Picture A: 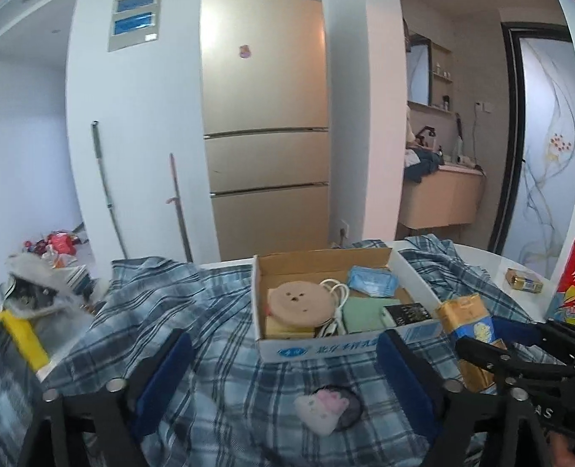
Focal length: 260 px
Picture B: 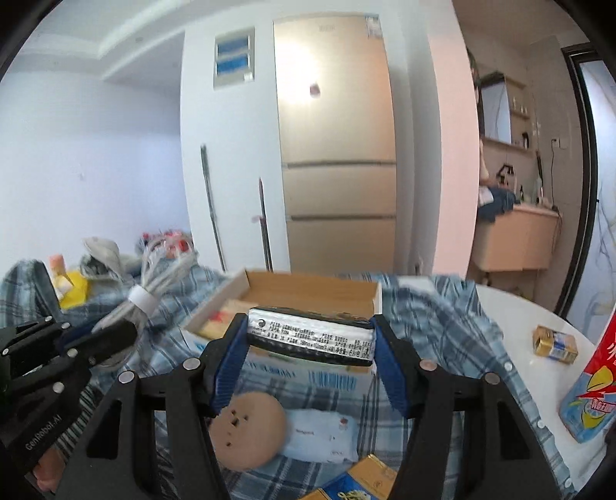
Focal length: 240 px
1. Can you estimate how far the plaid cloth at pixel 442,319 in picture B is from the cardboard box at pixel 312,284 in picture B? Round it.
roughly 8 inches
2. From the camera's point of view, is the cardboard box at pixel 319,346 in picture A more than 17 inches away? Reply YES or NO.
NO
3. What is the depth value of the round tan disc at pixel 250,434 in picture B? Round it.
roughly 6 inches
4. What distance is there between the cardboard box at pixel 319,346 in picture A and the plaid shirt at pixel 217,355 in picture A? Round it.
roughly 5 inches
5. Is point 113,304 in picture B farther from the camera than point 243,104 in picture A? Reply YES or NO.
NO
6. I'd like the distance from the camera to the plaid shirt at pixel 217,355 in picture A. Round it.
roughly 11 inches
